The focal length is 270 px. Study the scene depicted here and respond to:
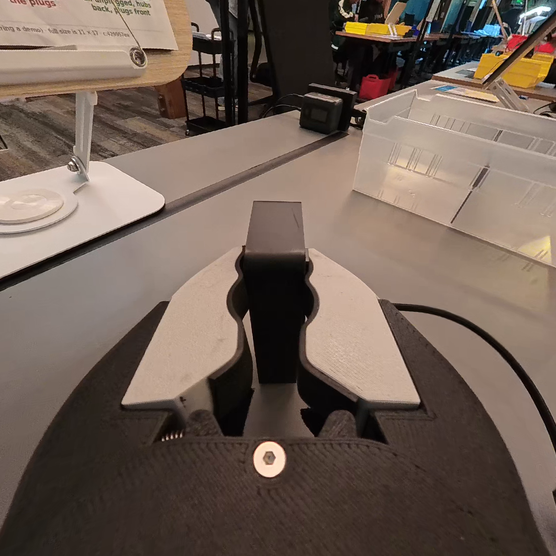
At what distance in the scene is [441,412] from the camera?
0.062m

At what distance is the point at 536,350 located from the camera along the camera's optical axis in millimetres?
217

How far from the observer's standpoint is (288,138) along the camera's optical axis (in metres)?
0.513

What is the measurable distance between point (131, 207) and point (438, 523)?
1.100ft

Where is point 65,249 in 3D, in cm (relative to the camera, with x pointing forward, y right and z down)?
(24.1, -18.9, -2.6)

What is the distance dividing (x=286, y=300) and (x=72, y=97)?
408.9cm

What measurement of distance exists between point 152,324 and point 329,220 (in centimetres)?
27.1

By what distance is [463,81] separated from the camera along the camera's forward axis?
1.399 m

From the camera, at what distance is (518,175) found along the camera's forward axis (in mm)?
266

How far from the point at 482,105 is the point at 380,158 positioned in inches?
8.51

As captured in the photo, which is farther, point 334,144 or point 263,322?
point 334,144

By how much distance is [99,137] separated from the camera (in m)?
2.196

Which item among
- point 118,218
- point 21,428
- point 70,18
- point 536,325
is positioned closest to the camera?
point 21,428

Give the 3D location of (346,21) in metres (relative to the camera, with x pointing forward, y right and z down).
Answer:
(3.702, 0.957, -3.593)

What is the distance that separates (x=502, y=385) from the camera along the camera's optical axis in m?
0.193

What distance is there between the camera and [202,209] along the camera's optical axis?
1.033 ft

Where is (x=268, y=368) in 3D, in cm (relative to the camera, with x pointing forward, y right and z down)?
(15.8, -0.6, 5.2)

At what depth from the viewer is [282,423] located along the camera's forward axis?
16.3 centimetres

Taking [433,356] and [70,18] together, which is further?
[70,18]

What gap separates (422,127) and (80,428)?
14.02 inches

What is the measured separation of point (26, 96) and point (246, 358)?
23.3 centimetres

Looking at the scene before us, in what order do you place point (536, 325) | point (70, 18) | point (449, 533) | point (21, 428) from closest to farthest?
point (449, 533) < point (21, 428) < point (70, 18) < point (536, 325)
